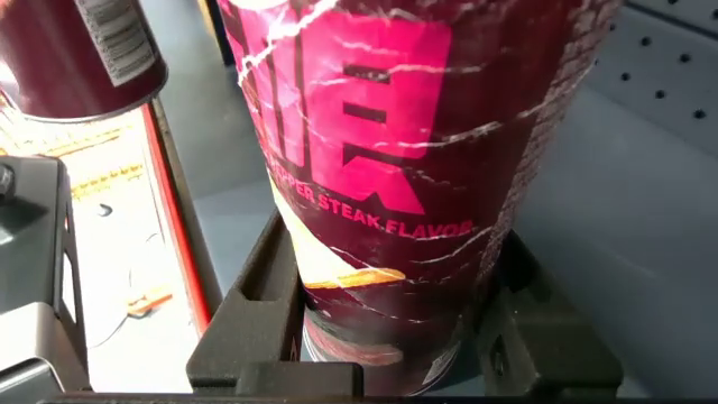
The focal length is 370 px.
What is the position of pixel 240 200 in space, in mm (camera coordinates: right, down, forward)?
(-70, -1, 220)

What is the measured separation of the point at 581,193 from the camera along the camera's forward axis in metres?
0.225

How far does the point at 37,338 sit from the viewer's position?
0.288 metres

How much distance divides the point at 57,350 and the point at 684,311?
0.423m

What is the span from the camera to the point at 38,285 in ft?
1.048

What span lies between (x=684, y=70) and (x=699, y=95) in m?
0.018

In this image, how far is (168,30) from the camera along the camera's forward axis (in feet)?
1.298

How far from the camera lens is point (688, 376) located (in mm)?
156

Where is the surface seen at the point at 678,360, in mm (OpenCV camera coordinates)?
(141, 69, 160)

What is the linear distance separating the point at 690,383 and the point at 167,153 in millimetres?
314

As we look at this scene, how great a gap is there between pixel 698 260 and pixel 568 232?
0.216 feet

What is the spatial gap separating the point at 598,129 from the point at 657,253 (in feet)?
0.333

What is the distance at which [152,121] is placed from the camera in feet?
0.917

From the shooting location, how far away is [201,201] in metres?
0.220

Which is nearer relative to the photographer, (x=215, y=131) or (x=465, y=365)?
(x=465, y=365)

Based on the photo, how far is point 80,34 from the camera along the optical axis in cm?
13.6

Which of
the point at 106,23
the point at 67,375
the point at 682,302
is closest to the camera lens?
the point at 106,23

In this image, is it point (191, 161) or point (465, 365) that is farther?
point (191, 161)

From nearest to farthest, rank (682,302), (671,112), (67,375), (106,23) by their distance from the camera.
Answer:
(106,23), (682,302), (671,112), (67,375)

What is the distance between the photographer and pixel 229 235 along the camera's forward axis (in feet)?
0.664

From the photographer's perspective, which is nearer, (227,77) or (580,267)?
(580,267)

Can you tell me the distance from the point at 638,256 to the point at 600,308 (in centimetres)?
4.5

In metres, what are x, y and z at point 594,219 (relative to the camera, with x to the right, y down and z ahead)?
(0.137, 0.010, 0.212)
